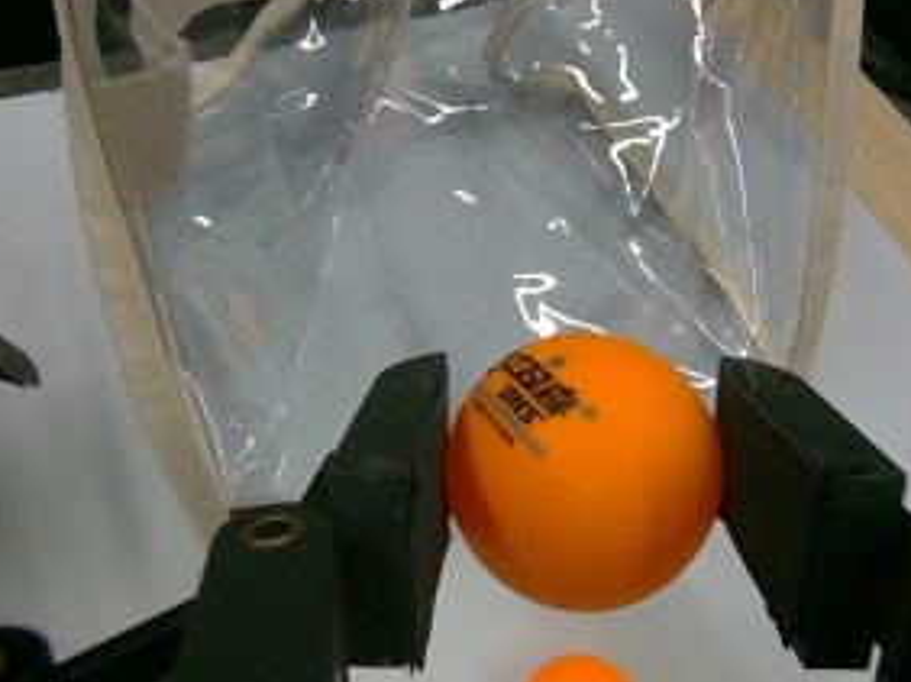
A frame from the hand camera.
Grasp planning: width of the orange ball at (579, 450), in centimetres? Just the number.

3

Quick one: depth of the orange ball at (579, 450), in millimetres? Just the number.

71

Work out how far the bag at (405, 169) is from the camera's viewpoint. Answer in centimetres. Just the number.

35

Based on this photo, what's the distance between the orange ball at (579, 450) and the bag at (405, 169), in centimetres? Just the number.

31

